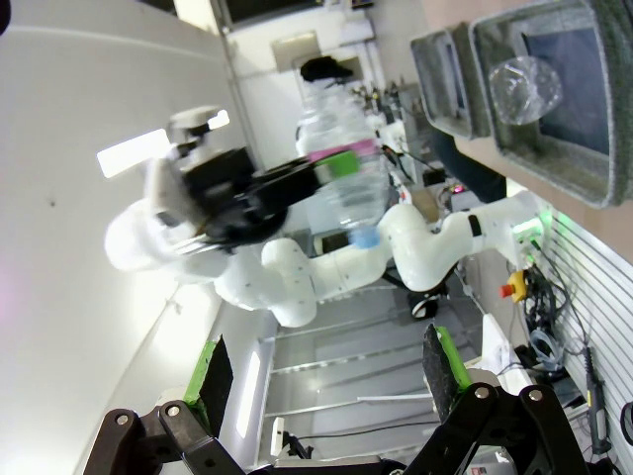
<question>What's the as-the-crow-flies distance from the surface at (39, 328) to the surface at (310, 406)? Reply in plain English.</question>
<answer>About 9.4 feet, straight-line.</answer>
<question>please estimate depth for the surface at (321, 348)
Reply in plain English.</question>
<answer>Roughly 13.4 feet.</answer>
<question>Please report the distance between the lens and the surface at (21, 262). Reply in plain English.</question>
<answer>4.3 feet or so.</answer>
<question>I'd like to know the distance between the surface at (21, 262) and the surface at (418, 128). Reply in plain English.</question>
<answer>That's roughly 7.5 feet.</answer>
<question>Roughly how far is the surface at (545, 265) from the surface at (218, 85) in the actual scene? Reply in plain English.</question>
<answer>~16.3 feet</answer>
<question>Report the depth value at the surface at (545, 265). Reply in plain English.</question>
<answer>I'd say 2.6 feet.</answer>
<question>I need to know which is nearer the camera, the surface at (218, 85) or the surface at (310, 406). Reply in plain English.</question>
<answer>The surface at (310, 406) is nearer.</answer>
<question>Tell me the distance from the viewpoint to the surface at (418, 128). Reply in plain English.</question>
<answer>Maybe 6.6 feet.</answer>
